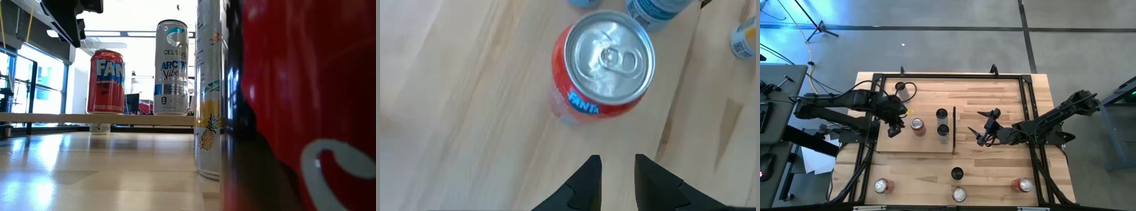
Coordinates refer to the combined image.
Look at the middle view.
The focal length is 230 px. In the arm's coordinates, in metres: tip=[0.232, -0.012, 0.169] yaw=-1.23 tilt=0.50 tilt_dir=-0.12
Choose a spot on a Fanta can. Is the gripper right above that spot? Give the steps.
Fanta can: pixel (605, 66)
Spot straight below the gripper: (576, 156)
Offset right in the image ≈ -0.002 m
Offset up in the image ≈ 0.054 m
Image right, in the arm's axes = (cos(yaw), sin(yaw)) = (cos(-1.23), sin(-1.23)) = (0.334, -0.942)
Image up, in the arm's axes = (-sin(yaw), cos(yaw)) = (0.942, 0.334)
Move = offset right × image right + offset up × image up = -0.002 × (0.334, -0.942) + 0.054 × (0.942, 0.334) = (0.050, 0.020) m
Goal = tip + move = (0.232, -0.012) + (0.050, 0.020) = (0.282, 0.008) m
Length of the move = √(0.050² + 0.020²) = 0.054 m
Lined up (within 0.02 m)? 0.054 ≥ 0.02, so no
